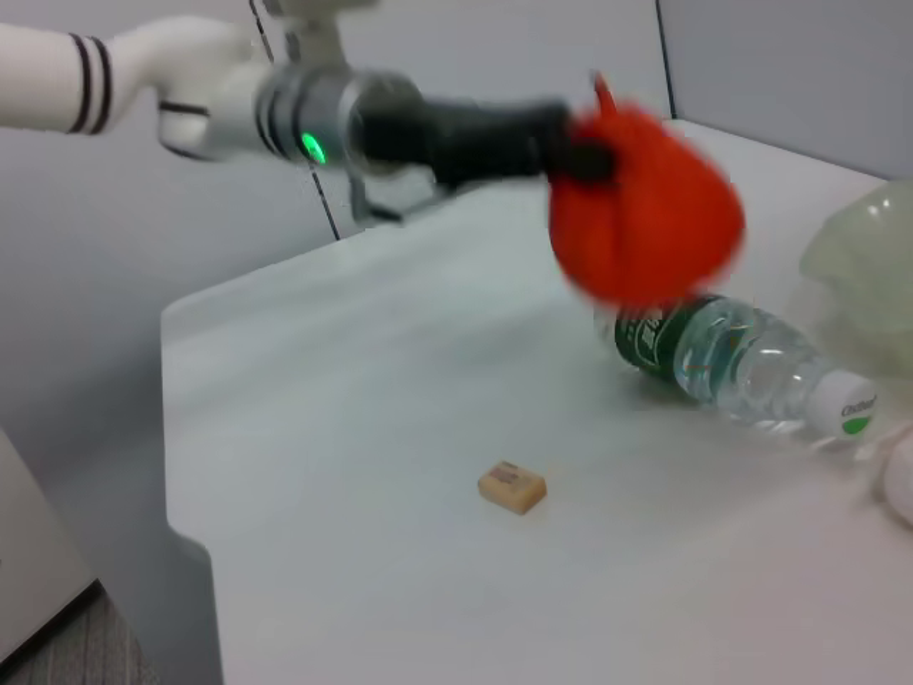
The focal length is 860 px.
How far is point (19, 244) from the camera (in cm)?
82.6
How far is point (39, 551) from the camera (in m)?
1.604
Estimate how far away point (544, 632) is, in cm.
39.2
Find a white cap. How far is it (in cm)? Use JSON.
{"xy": [845, 398], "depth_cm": 41.4}
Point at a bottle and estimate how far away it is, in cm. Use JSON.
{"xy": [743, 363], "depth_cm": 45.2}
